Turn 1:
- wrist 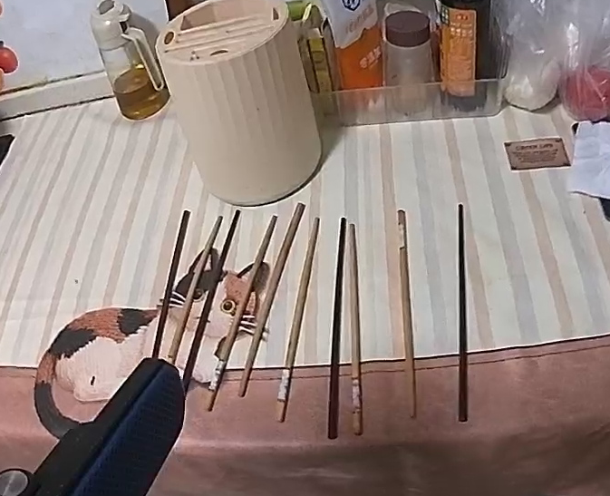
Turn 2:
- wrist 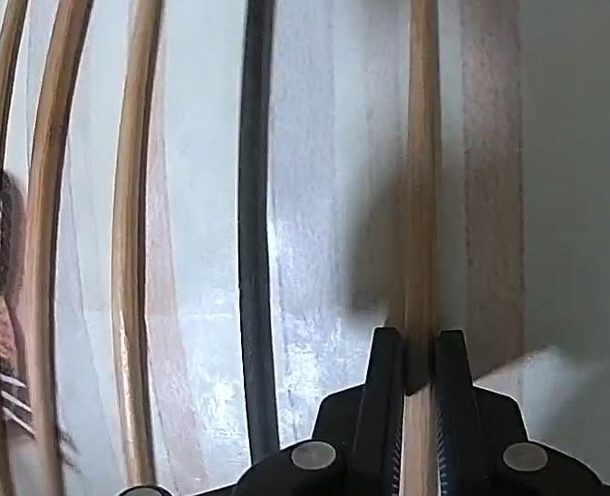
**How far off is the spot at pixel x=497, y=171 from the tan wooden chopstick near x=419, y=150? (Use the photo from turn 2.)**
roughly 20 mm

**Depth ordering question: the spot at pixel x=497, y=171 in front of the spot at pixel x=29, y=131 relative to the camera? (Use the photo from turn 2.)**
yes

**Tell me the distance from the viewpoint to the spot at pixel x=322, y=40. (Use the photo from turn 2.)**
roughly 134 mm

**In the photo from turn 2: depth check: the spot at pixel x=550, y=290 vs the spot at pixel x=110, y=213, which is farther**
the spot at pixel x=110, y=213

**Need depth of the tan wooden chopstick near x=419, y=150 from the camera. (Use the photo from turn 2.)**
roughly 131 mm

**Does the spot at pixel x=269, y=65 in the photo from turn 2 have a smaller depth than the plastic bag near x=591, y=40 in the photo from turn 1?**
yes

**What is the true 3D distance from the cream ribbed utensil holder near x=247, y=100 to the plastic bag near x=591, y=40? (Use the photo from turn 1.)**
roughly 464 mm

